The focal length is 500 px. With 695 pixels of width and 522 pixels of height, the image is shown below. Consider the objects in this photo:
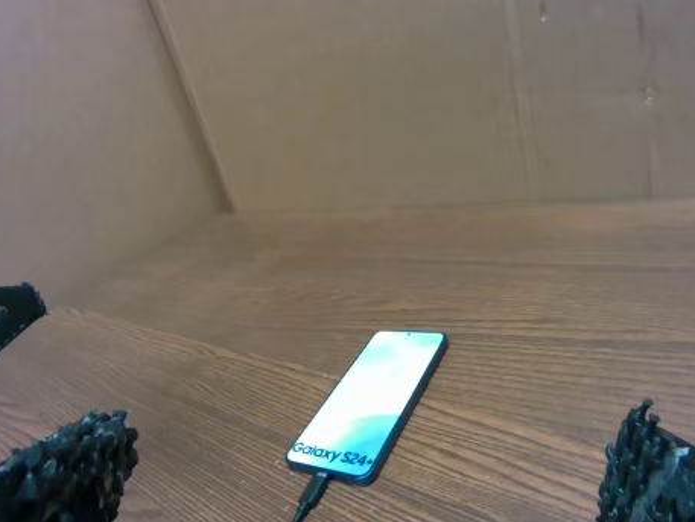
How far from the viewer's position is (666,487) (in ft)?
0.25

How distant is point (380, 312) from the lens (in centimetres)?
51.9

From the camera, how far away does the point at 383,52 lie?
691 millimetres

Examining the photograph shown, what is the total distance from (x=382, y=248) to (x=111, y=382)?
0.36 meters

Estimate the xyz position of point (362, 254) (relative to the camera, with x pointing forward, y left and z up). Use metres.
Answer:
(0.669, -0.021, 0.008)

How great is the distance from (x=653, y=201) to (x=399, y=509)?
0.45m

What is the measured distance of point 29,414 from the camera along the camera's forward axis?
57.5 cm

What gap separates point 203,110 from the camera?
1.02m

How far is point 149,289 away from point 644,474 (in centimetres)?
83.2

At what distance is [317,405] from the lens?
416 mm

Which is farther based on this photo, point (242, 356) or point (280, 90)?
point (280, 90)

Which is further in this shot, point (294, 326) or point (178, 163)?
point (178, 163)

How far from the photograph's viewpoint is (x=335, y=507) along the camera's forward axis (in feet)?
1.04

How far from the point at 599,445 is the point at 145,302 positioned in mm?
677

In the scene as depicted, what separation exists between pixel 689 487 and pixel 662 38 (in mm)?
552

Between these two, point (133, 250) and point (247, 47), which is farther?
point (133, 250)

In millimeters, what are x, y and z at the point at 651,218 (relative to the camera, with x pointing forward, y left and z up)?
(507, -325, 46)

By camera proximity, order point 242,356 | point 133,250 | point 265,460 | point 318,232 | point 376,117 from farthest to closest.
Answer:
1. point 133,250
2. point 318,232
3. point 376,117
4. point 242,356
5. point 265,460

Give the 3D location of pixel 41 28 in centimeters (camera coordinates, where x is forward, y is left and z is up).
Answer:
(89.3, 53.8, 41.0)

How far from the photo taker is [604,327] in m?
0.38

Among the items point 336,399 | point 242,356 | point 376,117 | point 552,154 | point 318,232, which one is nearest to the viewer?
point 336,399

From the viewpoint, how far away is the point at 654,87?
50.1 cm

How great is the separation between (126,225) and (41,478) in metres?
1.04
